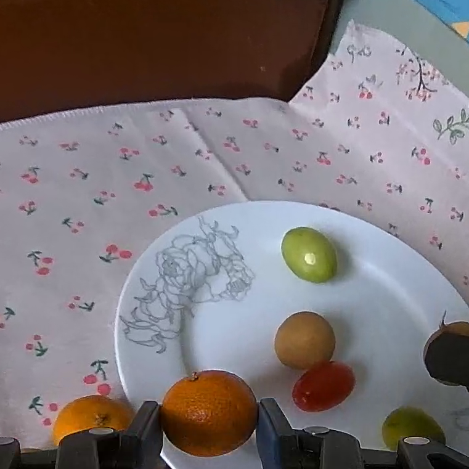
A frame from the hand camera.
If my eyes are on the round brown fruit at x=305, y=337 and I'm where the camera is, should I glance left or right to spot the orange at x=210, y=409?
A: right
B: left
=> B
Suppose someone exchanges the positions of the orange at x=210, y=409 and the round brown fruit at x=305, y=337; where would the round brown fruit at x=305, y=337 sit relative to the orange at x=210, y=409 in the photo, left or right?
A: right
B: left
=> B
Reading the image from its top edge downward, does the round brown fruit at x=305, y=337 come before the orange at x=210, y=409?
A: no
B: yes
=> B
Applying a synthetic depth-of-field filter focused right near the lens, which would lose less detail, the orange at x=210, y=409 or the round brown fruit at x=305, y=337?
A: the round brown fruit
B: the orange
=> B
